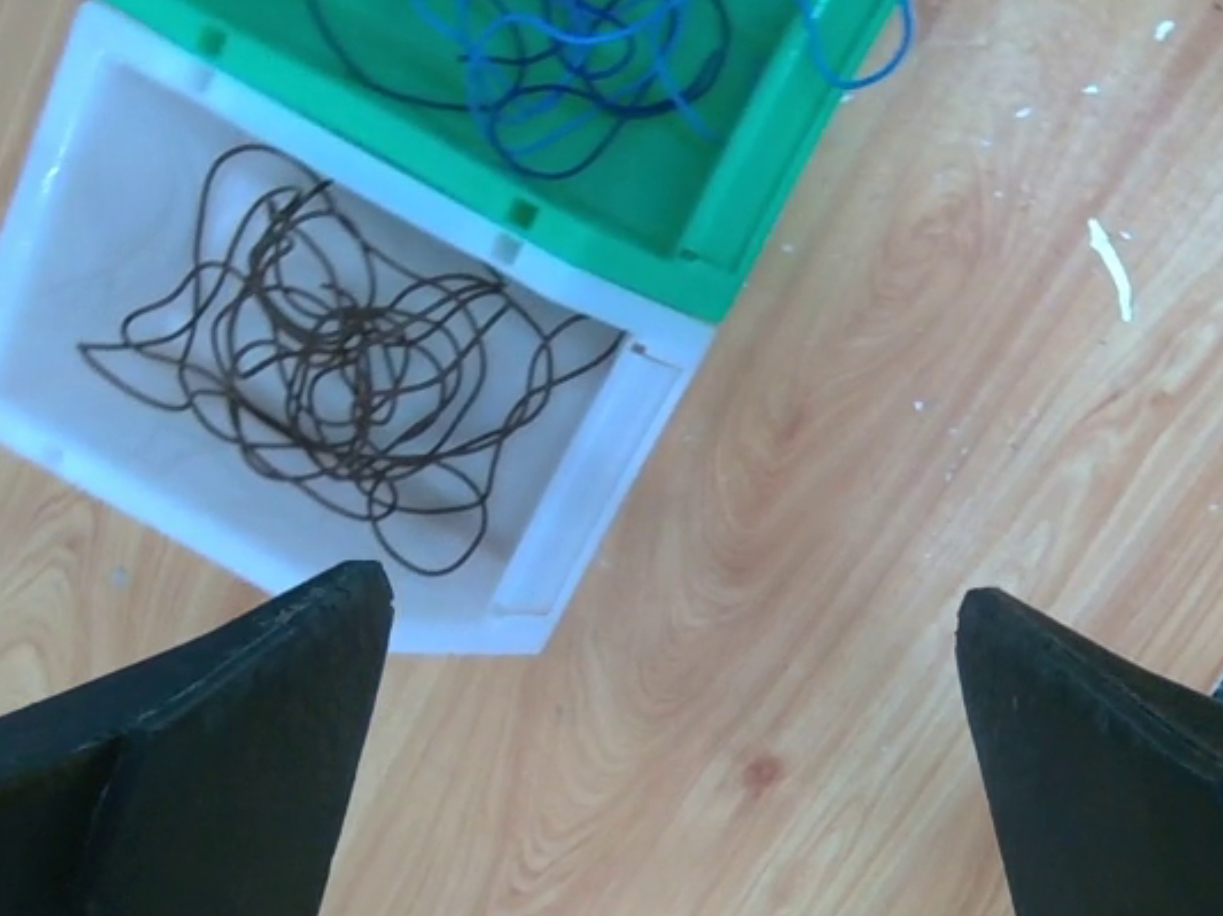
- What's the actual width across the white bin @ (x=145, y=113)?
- 0.118 m.
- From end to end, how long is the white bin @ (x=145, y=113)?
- 0.185 m.
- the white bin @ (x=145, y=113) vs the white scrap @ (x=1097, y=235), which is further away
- The white scrap.
